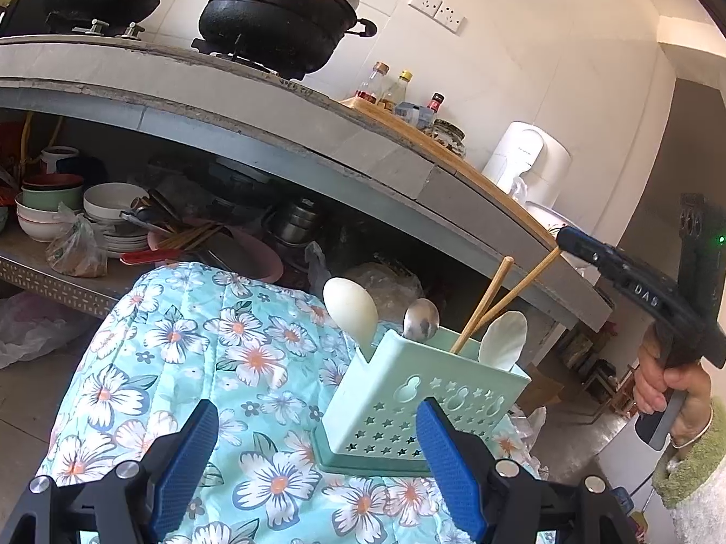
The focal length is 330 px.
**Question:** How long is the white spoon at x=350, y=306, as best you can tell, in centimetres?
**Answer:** 6.2 cm

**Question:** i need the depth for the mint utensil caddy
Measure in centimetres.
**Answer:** 27.2 cm

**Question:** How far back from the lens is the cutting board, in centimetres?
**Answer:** 33.9 cm

